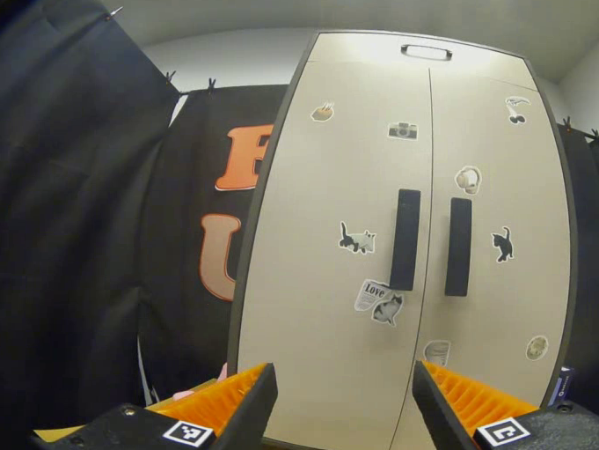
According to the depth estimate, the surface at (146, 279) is 92.0 cm from the camera.
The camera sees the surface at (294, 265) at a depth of 38.9 cm.
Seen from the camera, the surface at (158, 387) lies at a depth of 83.9 cm.
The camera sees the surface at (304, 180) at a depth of 41.6 cm.
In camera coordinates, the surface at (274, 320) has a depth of 37.7 cm.
